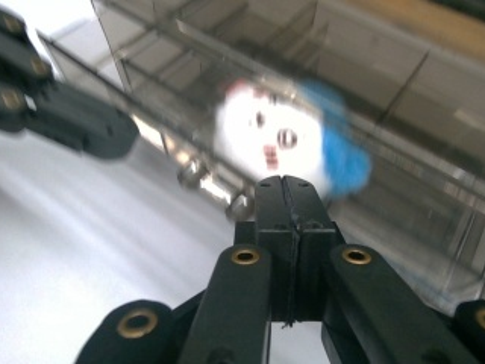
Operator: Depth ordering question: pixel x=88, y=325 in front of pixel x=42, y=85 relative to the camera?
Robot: No
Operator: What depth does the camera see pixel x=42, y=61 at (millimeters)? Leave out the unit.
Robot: 145
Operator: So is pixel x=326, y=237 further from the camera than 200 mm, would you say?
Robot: No
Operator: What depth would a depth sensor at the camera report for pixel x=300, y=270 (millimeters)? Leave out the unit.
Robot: 76
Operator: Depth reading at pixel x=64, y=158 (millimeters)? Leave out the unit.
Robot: 241
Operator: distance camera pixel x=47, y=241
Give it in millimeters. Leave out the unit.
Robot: 210
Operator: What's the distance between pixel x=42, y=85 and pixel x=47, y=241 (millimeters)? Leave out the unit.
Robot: 110
